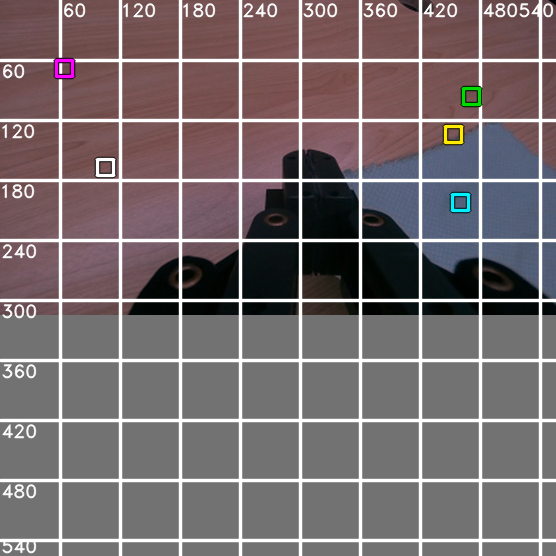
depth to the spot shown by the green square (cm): 26.9
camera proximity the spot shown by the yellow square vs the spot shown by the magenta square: spot shown by the magenta square
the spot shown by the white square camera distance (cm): 16.8
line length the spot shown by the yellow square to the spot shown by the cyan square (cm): 6.5
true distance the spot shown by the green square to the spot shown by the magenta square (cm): 34.2
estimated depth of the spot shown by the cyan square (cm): 20.2
